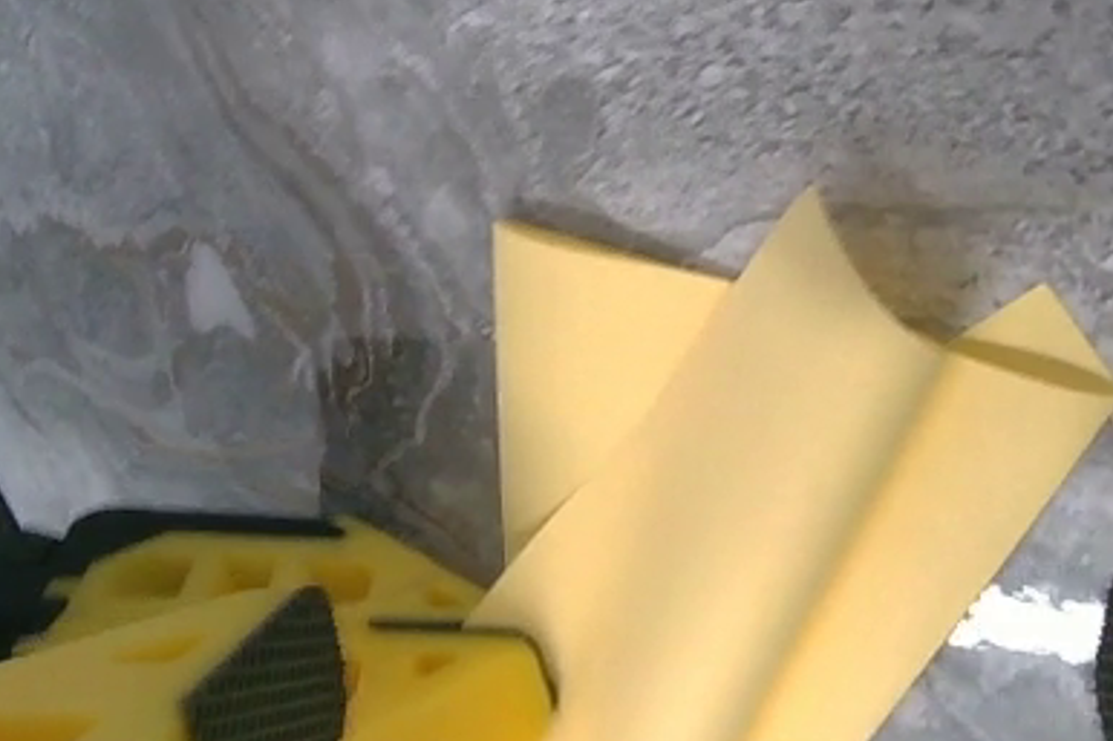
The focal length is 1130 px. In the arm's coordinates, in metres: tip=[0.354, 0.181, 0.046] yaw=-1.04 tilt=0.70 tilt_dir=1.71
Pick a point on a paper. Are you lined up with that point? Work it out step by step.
Paper: at (771, 488)
Going straight down, the gripper lands at: (909, 492)
Offset right in the image ~ -0.015 m
Offset up in the image ~ -0.003 m
Image right, in the arm's axes = (cos(yaw), sin(yaw)) = (cos(-1.04), sin(-1.04)) = (0.506, -0.862)
Image up, in the arm's axes = (-sin(yaw), cos(yaw)) = (0.862, 0.506)
Move = offset right * image right + offset up * image up = -0.015 * (0.506, -0.862) + (-0.003) * (0.862, 0.506) = (-0.010, 0.011) m
New position = tip + move = (0.354, 0.181) + (-0.010, 0.011) = (0.344, 0.192) m
Distance to move = sqrt((-0.010)**2 + 0.011**2) = 0.015 m
Lined up (within 0.02 m)? 0.015 < 0.02, so yes
